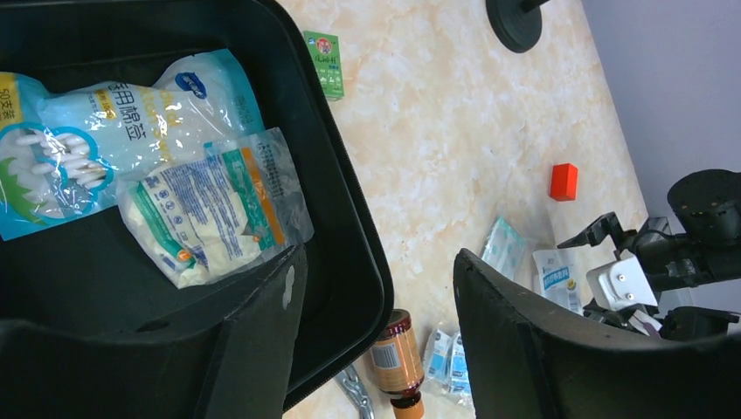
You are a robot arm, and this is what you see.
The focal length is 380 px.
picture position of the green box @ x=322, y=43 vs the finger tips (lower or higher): Higher.
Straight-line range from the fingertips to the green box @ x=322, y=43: 25.9 centimeters.
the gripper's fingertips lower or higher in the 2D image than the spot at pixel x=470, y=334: Higher.
